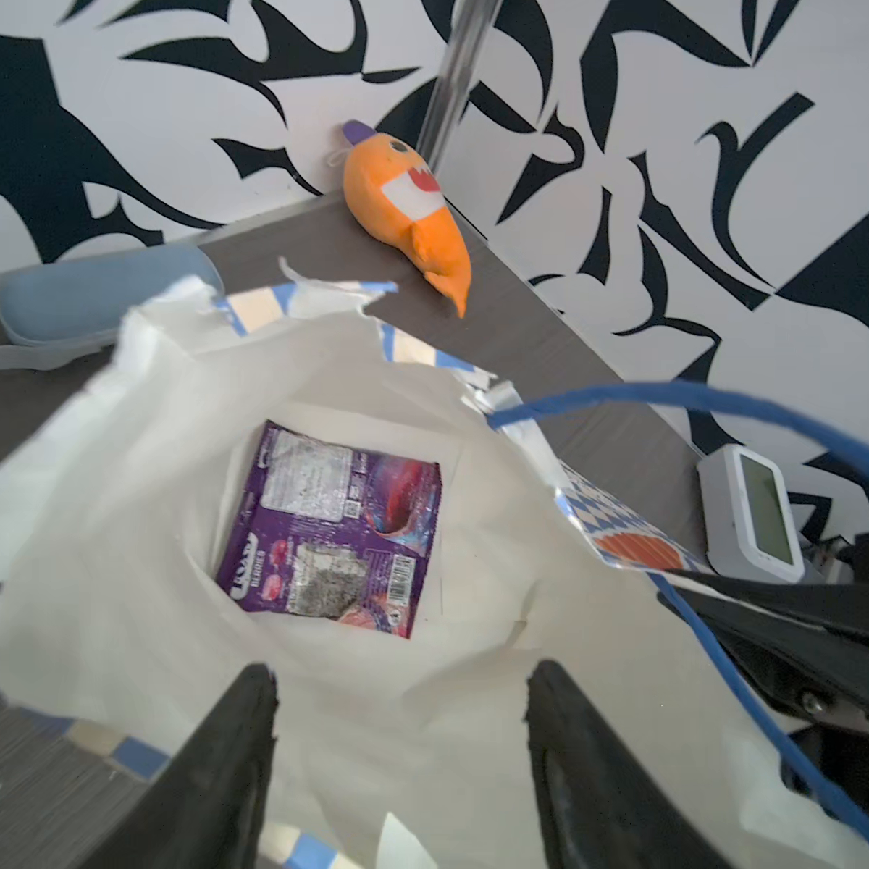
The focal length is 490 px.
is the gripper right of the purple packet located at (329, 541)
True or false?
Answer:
True
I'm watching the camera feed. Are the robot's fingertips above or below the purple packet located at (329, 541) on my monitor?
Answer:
Below
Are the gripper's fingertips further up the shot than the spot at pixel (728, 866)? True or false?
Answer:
True
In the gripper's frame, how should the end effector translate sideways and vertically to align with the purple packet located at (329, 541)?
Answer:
4.6 cm to the left, then 14.7 cm down
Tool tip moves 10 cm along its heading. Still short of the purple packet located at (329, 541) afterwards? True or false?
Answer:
True
